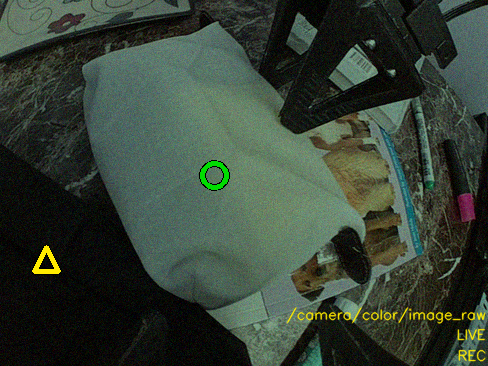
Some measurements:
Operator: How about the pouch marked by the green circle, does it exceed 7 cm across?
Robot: Yes.
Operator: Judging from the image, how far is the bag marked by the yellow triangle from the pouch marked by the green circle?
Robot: Roughly 9.2 cm.
